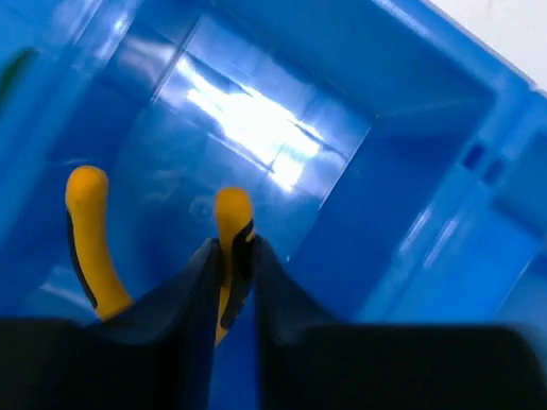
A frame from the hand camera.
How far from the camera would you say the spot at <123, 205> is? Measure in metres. 0.250 metres
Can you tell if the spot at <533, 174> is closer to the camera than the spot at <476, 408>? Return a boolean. false
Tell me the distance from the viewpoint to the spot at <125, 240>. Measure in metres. 0.254 metres
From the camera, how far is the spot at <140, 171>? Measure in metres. 0.248 metres
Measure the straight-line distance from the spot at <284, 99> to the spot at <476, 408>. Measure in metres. 0.238 metres
